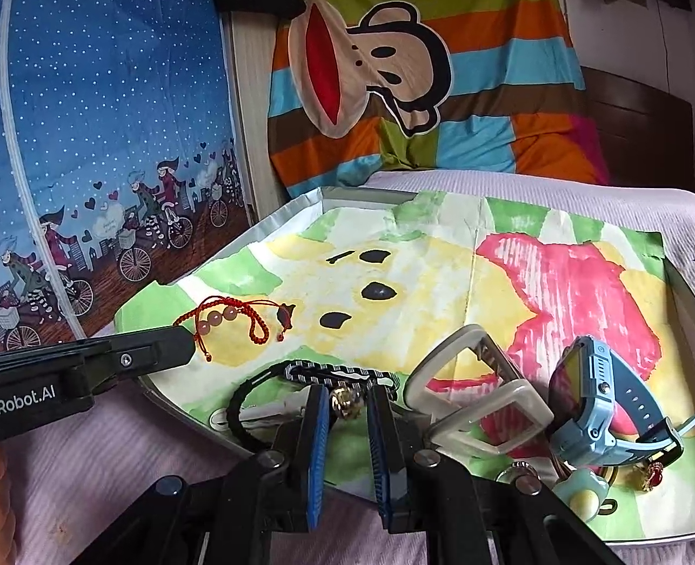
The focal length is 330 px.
Along the viewing direction, how far away is the small gold charm at pixel x=345, y=403?
a) 61 millimeters
b) 132 millimeters
b)

Camera-wise, the blue watch at pixel x=601, y=400 or the striped monkey pillow at pixel x=423, y=70, which is closer?
a) the striped monkey pillow
b) the blue watch
b)

camera to the pale green charm at pixel x=585, y=497 distance pls
a) 35 millimeters
b) 50 millimeters
c) 73 millimeters
c)

Looking at this photo, is the surface at x=513, y=106 or the surface at x=311, y=368 farther from where the picture was taken?
a) the surface at x=311, y=368
b) the surface at x=513, y=106
b)

